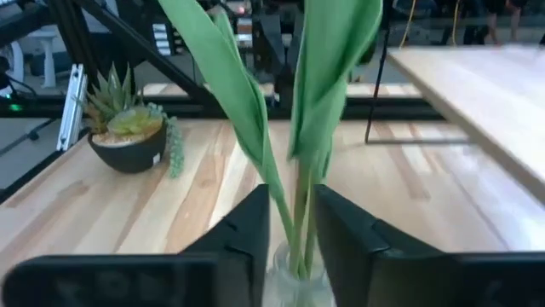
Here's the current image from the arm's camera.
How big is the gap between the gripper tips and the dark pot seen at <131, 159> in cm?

Roughly 32.0cm.

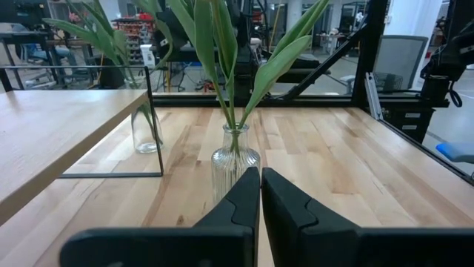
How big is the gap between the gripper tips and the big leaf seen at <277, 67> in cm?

Roughly 13.0cm.

